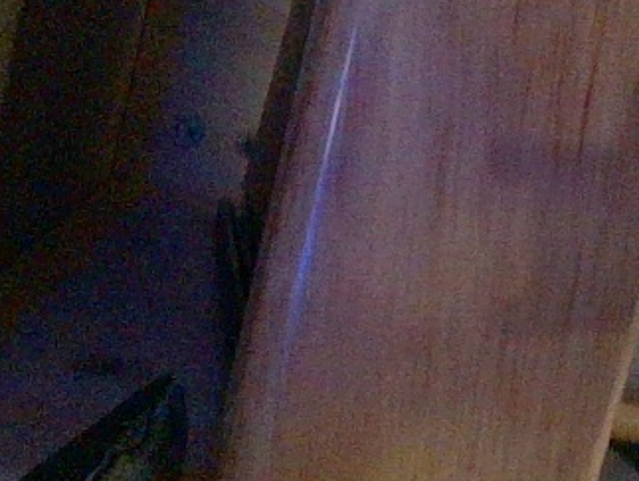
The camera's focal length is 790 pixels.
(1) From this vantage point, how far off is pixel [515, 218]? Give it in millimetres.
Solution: about 91 mm
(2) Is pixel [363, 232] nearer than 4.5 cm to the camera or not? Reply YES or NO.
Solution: NO
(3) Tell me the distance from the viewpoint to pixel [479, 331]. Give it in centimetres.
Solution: about 9.3 cm
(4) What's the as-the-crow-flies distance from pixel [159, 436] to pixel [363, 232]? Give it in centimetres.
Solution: about 3.4 cm
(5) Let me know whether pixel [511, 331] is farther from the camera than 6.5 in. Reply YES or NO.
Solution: NO
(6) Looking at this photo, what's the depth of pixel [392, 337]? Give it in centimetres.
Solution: about 9.3 cm
